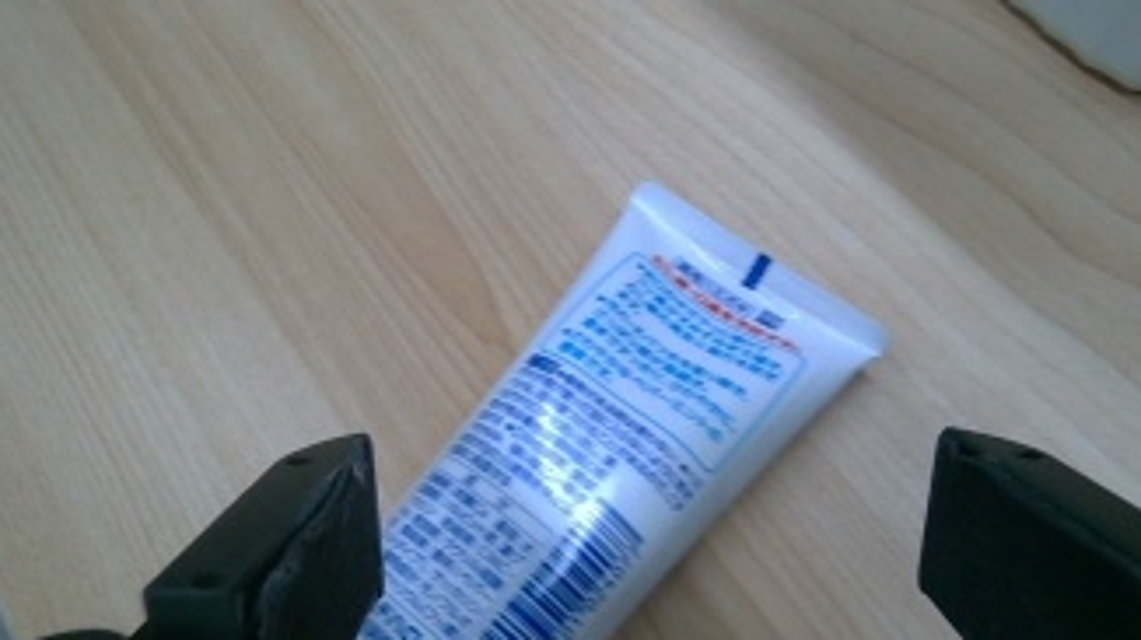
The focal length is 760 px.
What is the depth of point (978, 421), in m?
0.15
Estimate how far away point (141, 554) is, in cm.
16.1
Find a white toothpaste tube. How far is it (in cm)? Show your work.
Location: (698, 347)
Endpoints: (434, 466), (628, 611)
Span in pixels = √((628 - 434)² + (611 - 466)²) = 242 px
True span ≈ 4.6 cm
Depth = focal length × true span / span in pixels = 760 × 4.6 / 242 = 14.4 cm
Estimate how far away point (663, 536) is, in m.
0.14
